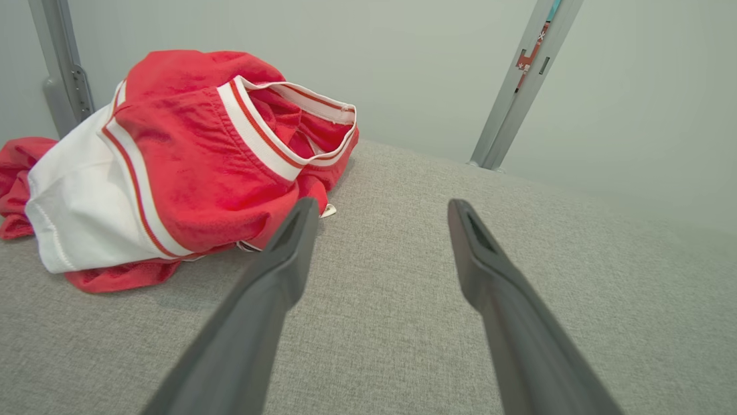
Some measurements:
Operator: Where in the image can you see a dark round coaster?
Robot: This image doesn't seem to have a dark round coaster in it.
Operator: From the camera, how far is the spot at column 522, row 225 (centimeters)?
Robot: Looks like 35.1 cm.
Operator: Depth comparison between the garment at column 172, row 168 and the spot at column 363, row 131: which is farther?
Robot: The spot at column 363, row 131 is farther.
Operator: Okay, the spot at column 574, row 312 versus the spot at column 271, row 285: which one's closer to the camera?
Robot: the spot at column 271, row 285
